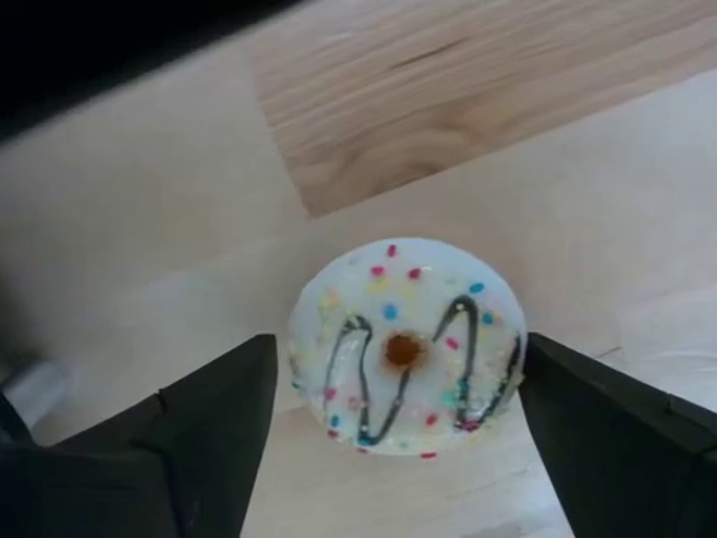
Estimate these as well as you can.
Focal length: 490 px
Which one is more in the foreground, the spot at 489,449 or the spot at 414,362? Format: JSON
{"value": "spot at 414,362"}
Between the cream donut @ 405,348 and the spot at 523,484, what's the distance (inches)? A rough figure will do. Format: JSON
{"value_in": 3}
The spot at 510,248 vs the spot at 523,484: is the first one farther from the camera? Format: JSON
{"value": false}
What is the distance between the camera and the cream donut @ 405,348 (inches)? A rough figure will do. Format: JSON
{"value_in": 4}
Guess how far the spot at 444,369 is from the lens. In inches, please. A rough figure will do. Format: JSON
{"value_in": 4}
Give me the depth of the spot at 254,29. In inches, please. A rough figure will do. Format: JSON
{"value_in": 4}
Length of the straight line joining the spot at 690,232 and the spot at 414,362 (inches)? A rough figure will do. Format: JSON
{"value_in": 3}
